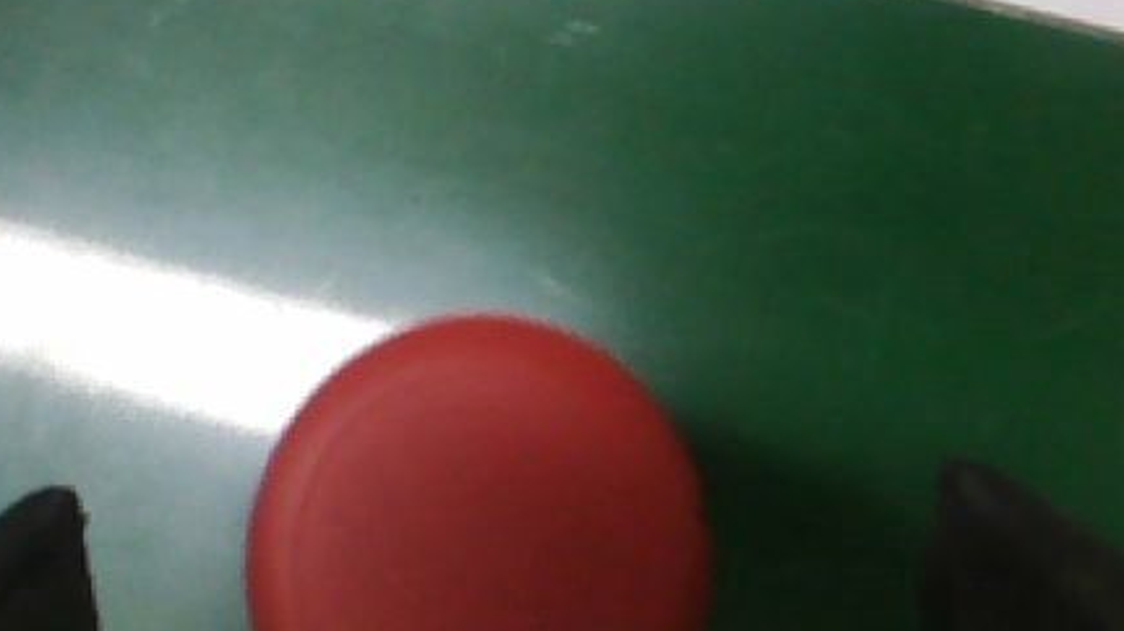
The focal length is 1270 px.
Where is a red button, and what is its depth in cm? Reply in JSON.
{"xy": [483, 548], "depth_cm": 10.2}
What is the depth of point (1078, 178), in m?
0.179
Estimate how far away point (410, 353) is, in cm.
10.9
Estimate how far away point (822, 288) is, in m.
0.178
